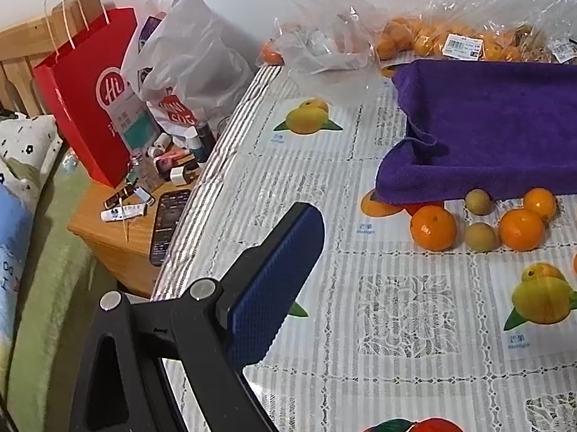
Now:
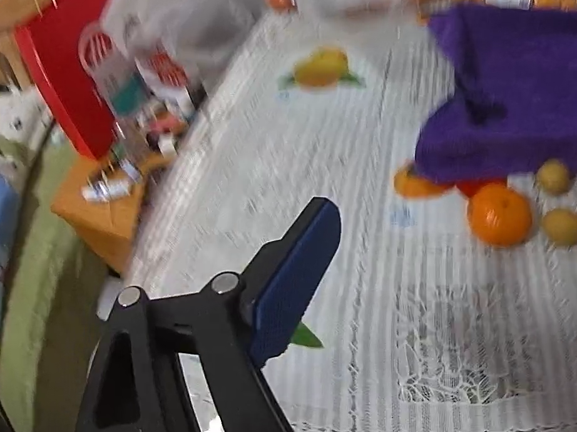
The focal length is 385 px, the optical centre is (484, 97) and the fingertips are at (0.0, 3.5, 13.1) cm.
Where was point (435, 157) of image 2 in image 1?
[389, 187]
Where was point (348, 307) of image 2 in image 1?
[325, 290]
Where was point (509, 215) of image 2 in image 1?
[438, 228]
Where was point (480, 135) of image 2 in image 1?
[424, 170]
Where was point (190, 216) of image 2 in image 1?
[208, 232]
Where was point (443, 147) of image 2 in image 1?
[395, 179]
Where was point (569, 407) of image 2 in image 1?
[477, 365]
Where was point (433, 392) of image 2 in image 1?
[381, 348]
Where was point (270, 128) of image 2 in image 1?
[268, 163]
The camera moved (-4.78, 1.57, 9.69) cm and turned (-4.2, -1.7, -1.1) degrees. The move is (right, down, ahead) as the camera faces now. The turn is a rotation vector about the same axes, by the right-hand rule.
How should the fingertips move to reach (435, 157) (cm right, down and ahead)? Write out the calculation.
Same point in image 1: (389, 187)
Lens distortion: too large to triangulate
Estimated depth ≈ 26.7 cm
Right of the camera ≈ -3.5 cm
Down from the camera ≈ 4.3 cm
Offset = (right, down, depth) − fingertips = (-3.5, 4.3, 26.7) − (0.0, 3.5, 13.1) = (-3.5, 0.8, 13.6) cm
Would closing now pinch that exact spot? no
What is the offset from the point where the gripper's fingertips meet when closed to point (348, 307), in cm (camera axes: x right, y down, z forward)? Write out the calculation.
Same point in image 1: (325, 290)
Lens distortion: too large to triangulate
Estimated depth ≈ 19.0 cm
Right of the camera ≈ -8.0 cm
Down from the camera ≈ 12.3 cm
Offset = (right, down, depth) − fingertips = (-8.0, 12.3, 19.0) − (0.0, 3.5, 13.1) = (-8.0, 8.8, 5.9) cm
Would closing now pinch that exact spot? no
